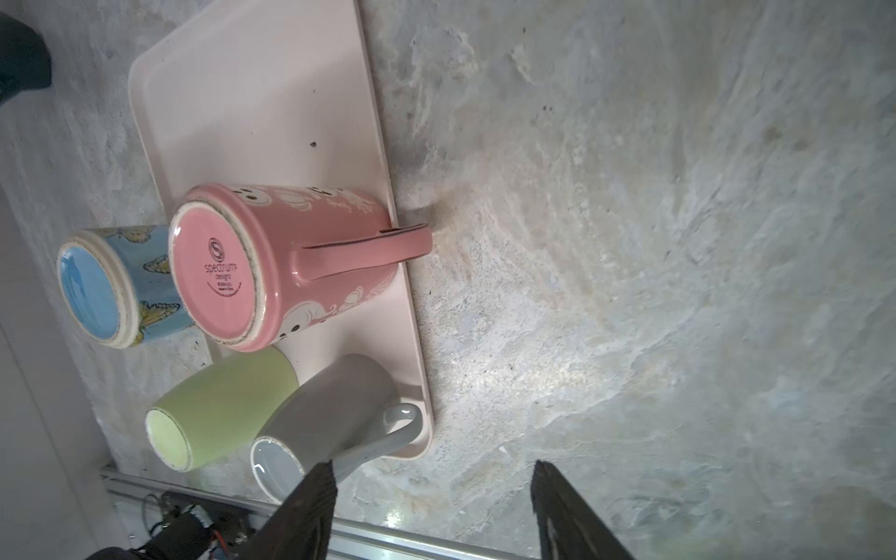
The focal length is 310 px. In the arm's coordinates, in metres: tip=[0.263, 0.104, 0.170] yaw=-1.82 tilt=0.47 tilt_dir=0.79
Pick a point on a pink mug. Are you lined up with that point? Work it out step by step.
Pink mug: at (278, 255)
Spot straight below the gripper: (513, 323)
Offset right in the image ≈ -0.096 m
Offset up in the image ≈ 0.056 m
Image right, in the arm's axes = (cos(yaw), sin(yaw)) = (cos(-1.82), sin(-1.82)) = (-0.247, -0.969)
Image up, in the arm's axes = (-sin(yaw), cos(yaw)) = (0.969, -0.247)
Move = offset right * image right + offset up * image up = -0.096 * (-0.247, -0.969) + 0.056 * (0.969, -0.247) = (0.078, 0.079) m
New position = tip + move = (0.263, 0.104) + (0.078, 0.079) = (0.341, 0.183) m
Length of the move = sqrt(0.078^2 + 0.079^2) = 0.111 m
Lined up (within 0.02 m)? 0.111 >= 0.02, so no
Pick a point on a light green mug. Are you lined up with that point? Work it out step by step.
Light green mug: at (213, 413)
Spot straight below the gripper: (513, 323)
Offset right in the image ≈ -0.232 m
Offset up in the image ≈ -0.075 m
Image right, in the arm's axes = (cos(yaw), sin(yaw)) = (cos(-1.82), sin(-1.82)) = (-0.247, -0.969)
Image up, in the arm's axes = (-sin(yaw), cos(yaw)) = (0.969, -0.247)
Move = offset right * image right + offset up * image up = -0.232 * (-0.247, -0.969) + (-0.075) * (0.969, -0.247) = (-0.015, 0.243) m
New position = tip + move = (0.263, 0.104) + (-0.015, 0.243) = (0.248, 0.347) m
Length of the move = sqrt((-0.015)^2 + 0.243^2) = 0.243 m
Lined up (within 0.02 m)? 0.243 >= 0.02, so no
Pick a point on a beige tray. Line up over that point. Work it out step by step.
Beige tray: at (253, 84)
Spot straight below the gripper: (513, 323)
Offset right in the image ≈ -0.225 m
Offset up in the image ≈ 0.178 m
Image right, in the arm's axes = (cos(yaw), sin(yaw)) = (cos(-1.82), sin(-1.82)) = (-0.247, -0.969)
Image up, in the arm's axes = (-sin(yaw), cos(yaw)) = (0.969, -0.247)
Move = offset right * image right + offset up * image up = -0.225 * (-0.247, -0.969) + 0.178 * (0.969, -0.247) = (0.228, 0.174) m
New position = tip + move = (0.263, 0.104) + (0.228, 0.174) = (0.491, 0.278) m
Length of the move = sqrt(0.228^2 + 0.174^2) = 0.287 m
Lined up before moving (within 0.02 m)? 0.287 >= 0.02, so no
